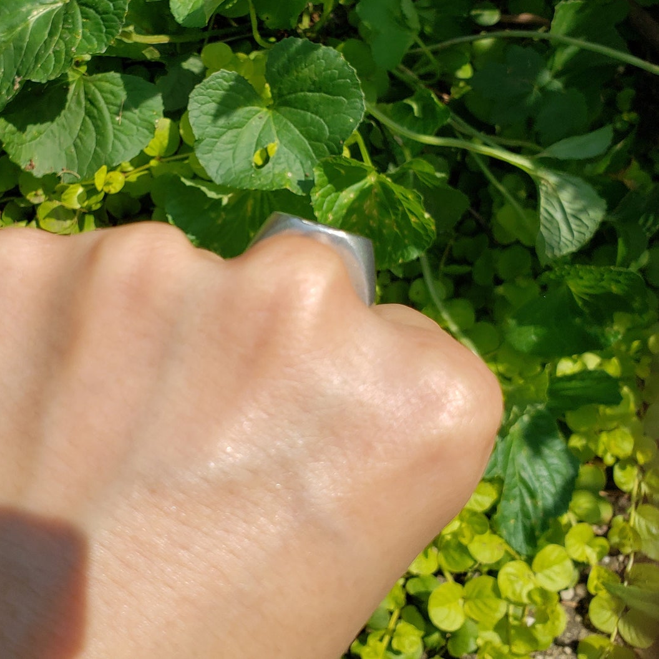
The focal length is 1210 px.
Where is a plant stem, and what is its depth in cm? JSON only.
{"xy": [454, 143], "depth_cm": 33.4}
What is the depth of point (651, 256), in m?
0.35
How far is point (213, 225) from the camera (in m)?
0.34
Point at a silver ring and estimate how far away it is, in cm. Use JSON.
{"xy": [337, 241], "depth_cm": 23.7}
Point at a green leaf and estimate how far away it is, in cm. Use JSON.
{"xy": [20, 22], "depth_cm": 33.1}
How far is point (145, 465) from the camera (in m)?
0.21
